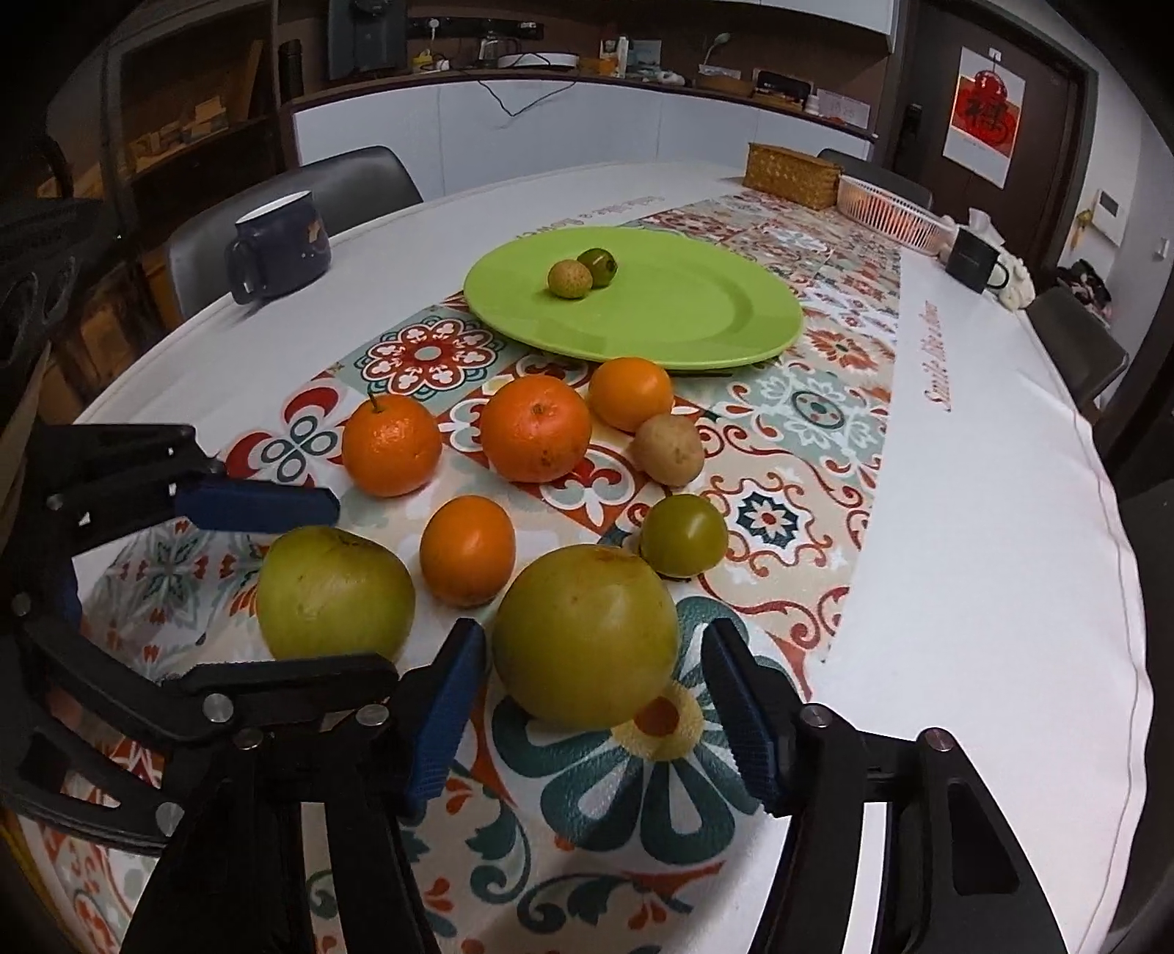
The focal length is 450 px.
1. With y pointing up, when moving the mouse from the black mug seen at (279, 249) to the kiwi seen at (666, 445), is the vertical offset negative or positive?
negative
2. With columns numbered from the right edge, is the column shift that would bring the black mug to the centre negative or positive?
negative
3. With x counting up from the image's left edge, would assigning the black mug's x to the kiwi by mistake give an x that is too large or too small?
too small
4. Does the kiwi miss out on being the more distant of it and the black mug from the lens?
yes
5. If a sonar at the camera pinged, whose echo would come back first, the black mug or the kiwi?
the kiwi
